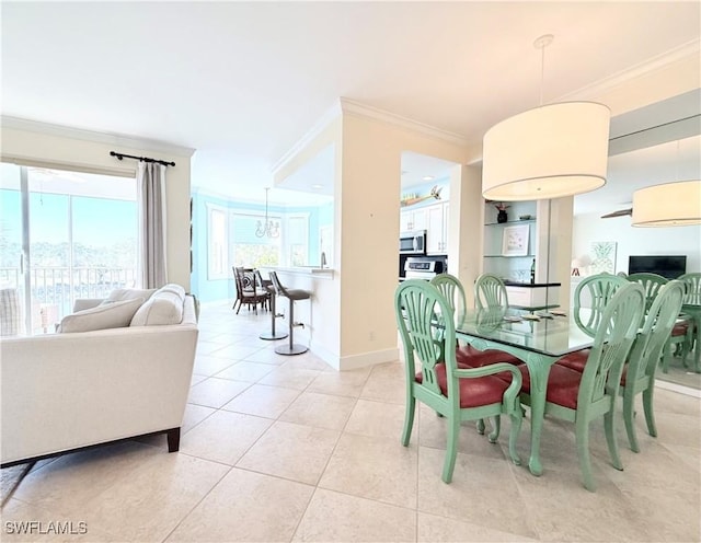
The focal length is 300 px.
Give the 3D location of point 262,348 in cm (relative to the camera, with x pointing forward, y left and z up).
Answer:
(381, 112, -98)

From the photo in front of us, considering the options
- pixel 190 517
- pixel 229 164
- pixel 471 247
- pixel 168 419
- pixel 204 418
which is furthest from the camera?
pixel 229 164

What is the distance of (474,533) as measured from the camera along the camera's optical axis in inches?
48.9

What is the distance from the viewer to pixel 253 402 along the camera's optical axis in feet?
7.90

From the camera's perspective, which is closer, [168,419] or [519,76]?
[168,419]

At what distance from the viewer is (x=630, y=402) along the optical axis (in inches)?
70.0

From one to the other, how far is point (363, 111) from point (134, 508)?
3.37 metres

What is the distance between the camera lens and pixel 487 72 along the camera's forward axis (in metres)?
2.43

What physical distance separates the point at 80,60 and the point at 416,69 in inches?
103

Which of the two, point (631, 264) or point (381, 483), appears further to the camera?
point (631, 264)

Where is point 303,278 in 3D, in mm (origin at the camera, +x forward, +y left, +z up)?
(3977, 620, -95)

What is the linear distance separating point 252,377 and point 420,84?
311 cm

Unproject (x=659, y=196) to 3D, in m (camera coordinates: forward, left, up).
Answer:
(2.31, -2.39, 0.58)

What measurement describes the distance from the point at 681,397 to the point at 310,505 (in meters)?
3.18

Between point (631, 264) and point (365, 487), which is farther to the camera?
point (631, 264)

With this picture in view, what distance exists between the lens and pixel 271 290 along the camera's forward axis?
4098 millimetres

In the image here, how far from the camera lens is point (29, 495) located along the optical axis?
1.43 metres

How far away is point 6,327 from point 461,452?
492cm

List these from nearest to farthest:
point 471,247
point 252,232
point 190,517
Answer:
point 190,517
point 471,247
point 252,232

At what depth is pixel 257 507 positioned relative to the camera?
138 cm

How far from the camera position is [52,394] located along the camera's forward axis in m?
1.48

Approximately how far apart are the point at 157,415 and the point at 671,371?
4199 millimetres

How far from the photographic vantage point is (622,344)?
5.17ft
